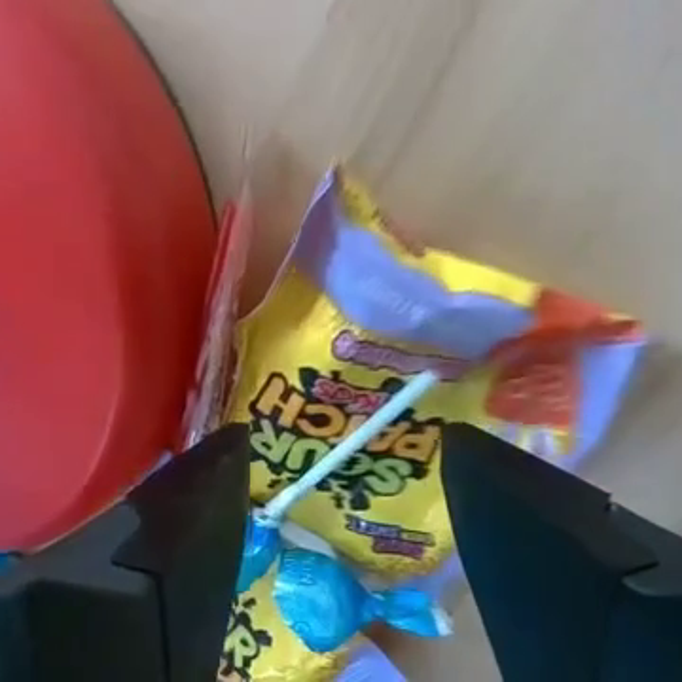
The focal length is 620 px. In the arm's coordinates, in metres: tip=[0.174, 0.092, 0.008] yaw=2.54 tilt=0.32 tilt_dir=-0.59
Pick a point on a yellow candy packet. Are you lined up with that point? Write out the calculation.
Yellow candy packet: at (381, 309)
Going straight down, the gripper lands at: (367, 432)
Error right in the image ≈ 0.003 m
Error up in the image ≈ 0.026 m
Image right, in the arm's axes = (cos(yaw), sin(yaw)) = (cos(2.54), sin(2.54)) = (-0.824, 0.566)
Image up, in the arm's axes = (-sin(yaw), cos(yaw)) = (-0.566, -0.824)
Move = error right × image right + error up × image up = 0.003 × (-0.824, 0.566) + 0.026 × (-0.566, -0.824) = (-0.017, -0.020) m
Goal = tip + move = (0.174, 0.092) + (-0.017, -0.020) = (0.157, 0.072) m
Distance to move = √((-0.017)² + (-0.020)²) = 0.026 m
Lined up (within 0.02 m)? 0.026 ≥ 0.02, so no
